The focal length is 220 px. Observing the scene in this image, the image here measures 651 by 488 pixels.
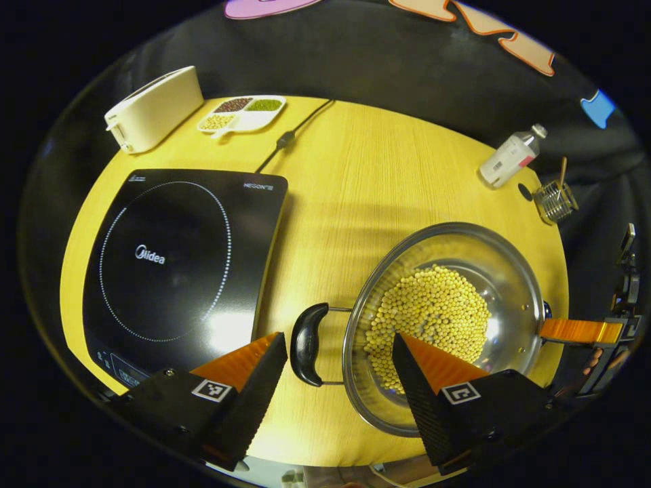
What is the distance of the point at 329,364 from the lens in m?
0.200

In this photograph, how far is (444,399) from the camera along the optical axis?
2.23 inches

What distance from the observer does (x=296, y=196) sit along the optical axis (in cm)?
27.9

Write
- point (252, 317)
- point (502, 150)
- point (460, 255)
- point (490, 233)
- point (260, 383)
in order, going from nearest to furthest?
point (260, 383) → point (252, 317) → point (490, 233) → point (460, 255) → point (502, 150)

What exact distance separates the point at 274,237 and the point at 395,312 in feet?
0.526

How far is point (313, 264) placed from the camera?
0.244m

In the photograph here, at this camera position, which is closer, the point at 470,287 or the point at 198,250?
the point at 198,250

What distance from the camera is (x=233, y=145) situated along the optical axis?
0.311m

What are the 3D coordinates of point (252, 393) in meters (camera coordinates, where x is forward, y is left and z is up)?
(0.076, 0.037, -0.080)

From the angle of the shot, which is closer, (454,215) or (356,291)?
(356,291)

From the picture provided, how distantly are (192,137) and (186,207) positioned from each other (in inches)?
9.71

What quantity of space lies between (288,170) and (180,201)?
15.9 centimetres

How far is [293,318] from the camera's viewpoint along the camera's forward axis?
218 mm

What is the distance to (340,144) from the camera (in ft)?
1.073

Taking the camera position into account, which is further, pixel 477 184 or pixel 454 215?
pixel 477 184

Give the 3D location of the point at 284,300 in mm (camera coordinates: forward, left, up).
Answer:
(226, 45, -69)

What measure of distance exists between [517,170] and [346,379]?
0.448 m

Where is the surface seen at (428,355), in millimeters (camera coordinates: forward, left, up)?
(103, -60, -76)

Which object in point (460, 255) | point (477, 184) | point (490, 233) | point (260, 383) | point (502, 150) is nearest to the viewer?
point (260, 383)

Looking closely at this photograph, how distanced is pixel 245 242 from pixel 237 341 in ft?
0.338

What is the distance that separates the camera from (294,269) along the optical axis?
240mm

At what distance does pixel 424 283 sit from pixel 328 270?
118mm

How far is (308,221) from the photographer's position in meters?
0.265
